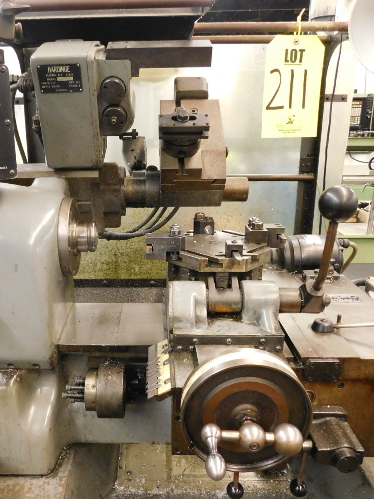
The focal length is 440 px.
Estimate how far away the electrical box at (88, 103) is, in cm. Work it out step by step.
Edge pixels: (81, 40), (81, 168)
Actual size ≈ 27.8 cm
Size in pixels = 168 − 40 = 128 px
Depth = focal length × actual size / size in pixels = 440 × 27.8 / 128 = 95.6 cm
